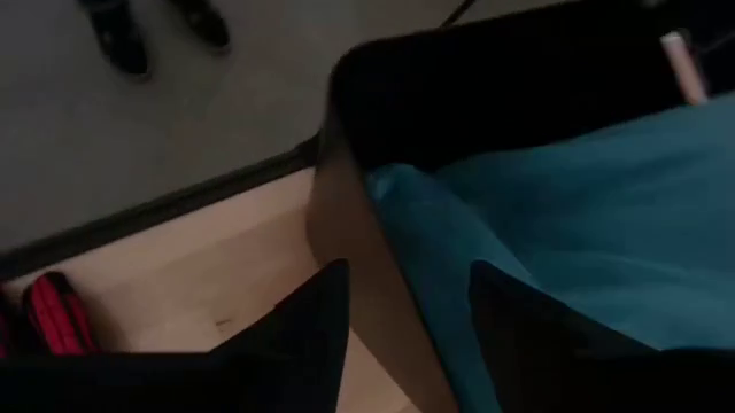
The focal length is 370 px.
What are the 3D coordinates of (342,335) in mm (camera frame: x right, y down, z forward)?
(-7, 30, 89)

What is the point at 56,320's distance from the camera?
27.7 cm

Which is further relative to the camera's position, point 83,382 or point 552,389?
point 552,389

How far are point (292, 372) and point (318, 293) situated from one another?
0.024 meters

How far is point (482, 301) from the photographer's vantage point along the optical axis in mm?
88

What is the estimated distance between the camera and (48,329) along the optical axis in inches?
10.80

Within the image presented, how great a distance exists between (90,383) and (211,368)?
0.50 inches

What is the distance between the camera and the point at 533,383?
0.067 metres

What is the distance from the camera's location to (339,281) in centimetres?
8.9

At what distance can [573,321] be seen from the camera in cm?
6.5

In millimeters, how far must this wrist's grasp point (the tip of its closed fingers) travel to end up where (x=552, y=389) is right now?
53

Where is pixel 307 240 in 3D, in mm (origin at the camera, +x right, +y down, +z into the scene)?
(-62, 30, 368)

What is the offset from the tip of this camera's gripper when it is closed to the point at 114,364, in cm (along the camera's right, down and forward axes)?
(-3.6, -0.3, -7.3)

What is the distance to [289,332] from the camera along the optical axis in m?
0.063

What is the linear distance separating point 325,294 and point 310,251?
0.295m

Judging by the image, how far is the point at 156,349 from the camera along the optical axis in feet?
1.059

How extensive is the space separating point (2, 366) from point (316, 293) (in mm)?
50

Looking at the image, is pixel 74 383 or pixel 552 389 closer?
pixel 74 383

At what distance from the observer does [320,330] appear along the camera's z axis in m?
0.071

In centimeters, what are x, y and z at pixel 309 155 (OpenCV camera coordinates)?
(-6.3, -5.8, 39.2)
